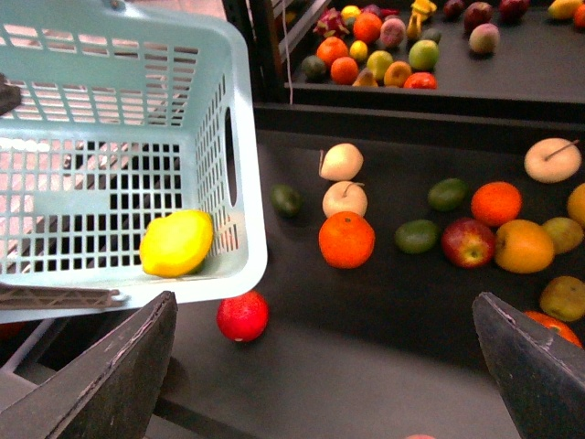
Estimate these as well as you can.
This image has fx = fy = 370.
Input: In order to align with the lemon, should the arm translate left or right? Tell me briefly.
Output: Going by the photo, left.
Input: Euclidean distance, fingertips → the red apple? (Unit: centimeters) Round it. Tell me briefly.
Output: roughly 42 centimeters
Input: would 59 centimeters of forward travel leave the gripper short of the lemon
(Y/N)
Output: N
